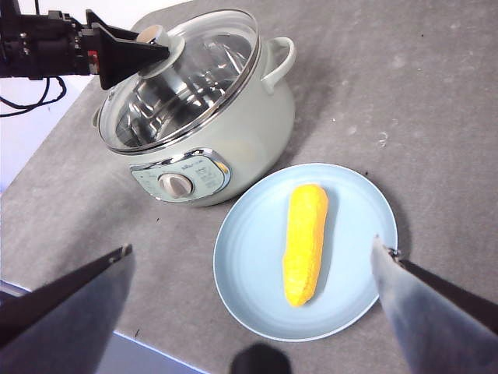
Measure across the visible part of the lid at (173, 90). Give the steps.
Physical span ≈ 23.3 cm
Edge pixels: (114, 150), (249, 15)
Span in pixels = sqrt((249 - 114)^2 + (150 - 15)^2) = 191 px
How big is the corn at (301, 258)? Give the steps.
Physical span ≈ 12.7 cm
Edge pixels: (295, 306), (311, 184)
Span in pixels = sqrt((311 - 295)^2 + (306 - 184)^2) = 123 px
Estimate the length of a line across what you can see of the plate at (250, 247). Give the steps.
Physical span ≈ 19.8 cm
Edge pixels: (270, 338), (336, 165)
Span in pixels = sqrt((336 - 270)^2 + (338 - 165)^2) = 185 px
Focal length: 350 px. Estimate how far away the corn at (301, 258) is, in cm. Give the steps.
Distance = focal length * physical span / span in pixels = 350 * 12.7 / 123 = 36.1 cm
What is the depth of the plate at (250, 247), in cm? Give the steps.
Distance = focal length * physical span / span in pixels = 350 * 19.8 / 185 = 37.5 cm
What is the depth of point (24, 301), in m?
0.086
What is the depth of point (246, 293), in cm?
37.4
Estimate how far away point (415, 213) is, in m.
0.356
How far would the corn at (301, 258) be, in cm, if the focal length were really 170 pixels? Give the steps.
Distance = focal length * physical span / span in pixels = 170 * 12.7 / 123 = 17.6 cm
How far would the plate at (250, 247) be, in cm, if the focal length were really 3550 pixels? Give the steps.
Distance = focal length * physical span / span in pixels = 3550 * 19.8 / 185 = 379.9 cm
